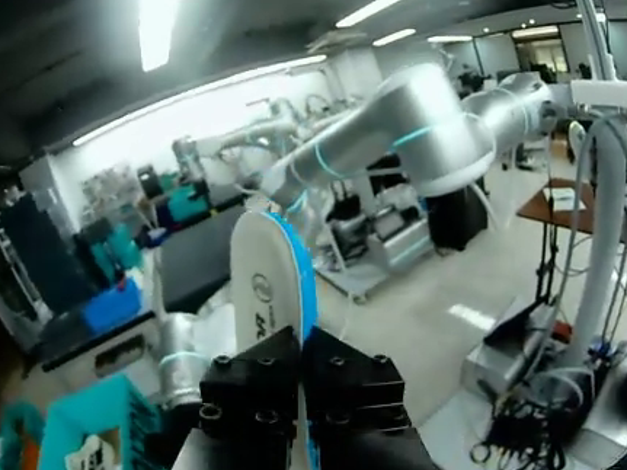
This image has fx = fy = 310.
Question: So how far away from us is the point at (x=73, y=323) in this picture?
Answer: The point at (x=73, y=323) sits about 119.4 centimetres away.

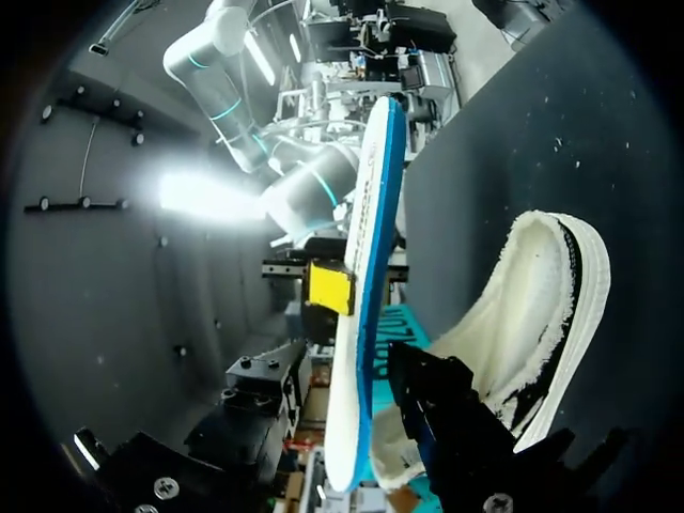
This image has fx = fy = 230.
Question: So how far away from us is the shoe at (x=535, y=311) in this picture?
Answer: The shoe at (x=535, y=311) sits about 12.9 centimetres away.

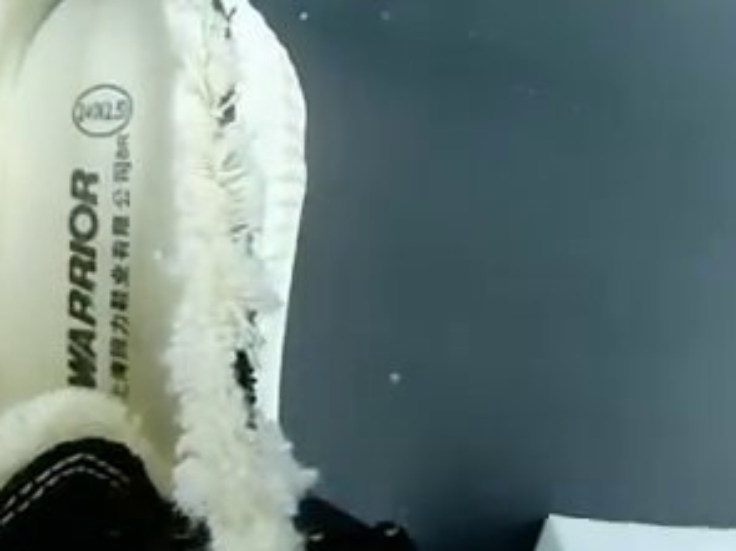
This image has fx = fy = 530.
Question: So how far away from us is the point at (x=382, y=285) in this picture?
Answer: The point at (x=382, y=285) sits about 29.0 centimetres away.

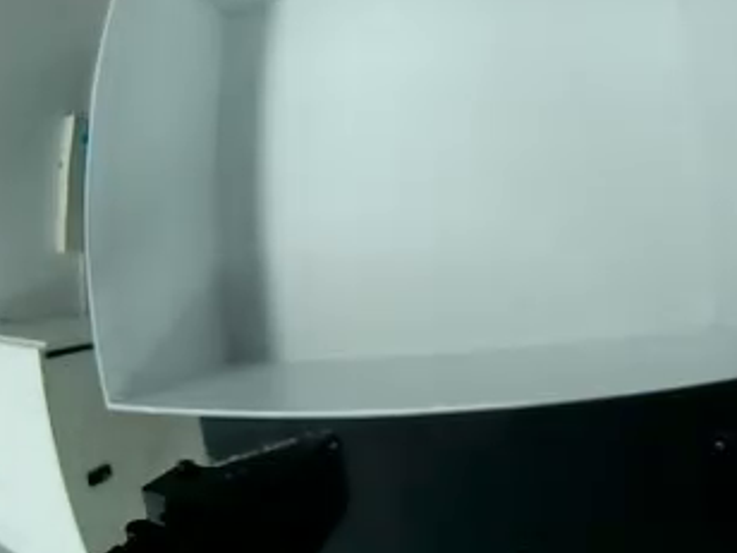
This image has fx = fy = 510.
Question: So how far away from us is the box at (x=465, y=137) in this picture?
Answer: The box at (x=465, y=137) sits about 33.5 centimetres away.

